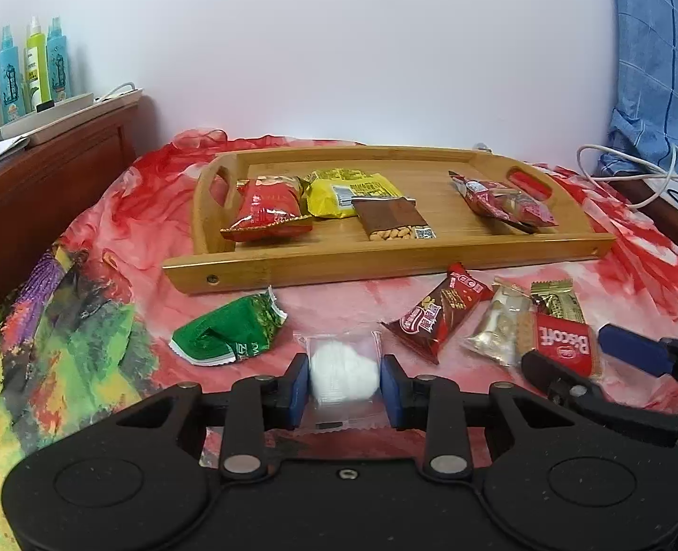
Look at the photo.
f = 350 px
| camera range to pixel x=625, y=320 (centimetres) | 20.5 |
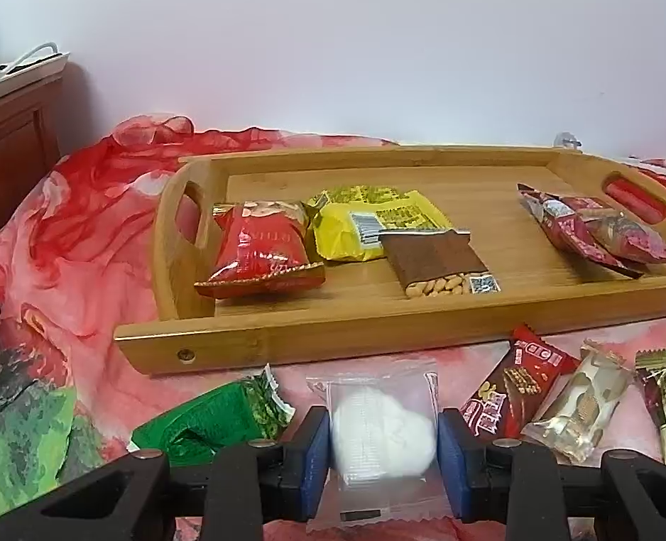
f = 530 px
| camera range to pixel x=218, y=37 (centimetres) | 59.8 |
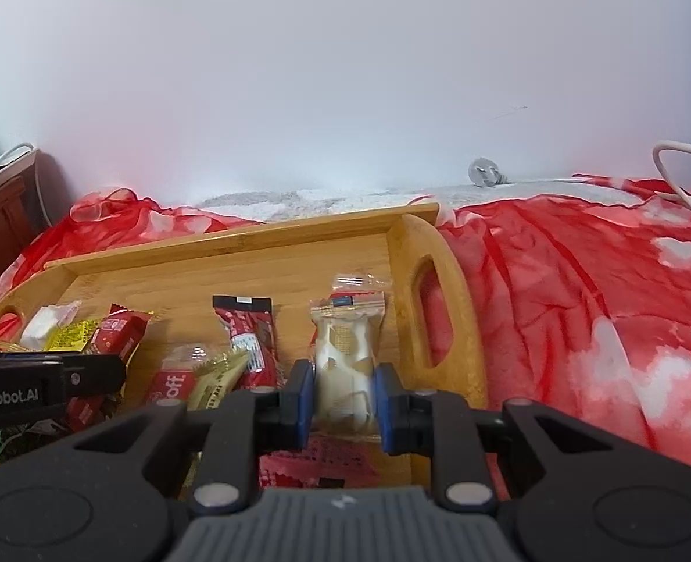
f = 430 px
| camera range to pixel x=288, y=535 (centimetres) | 5.0 |
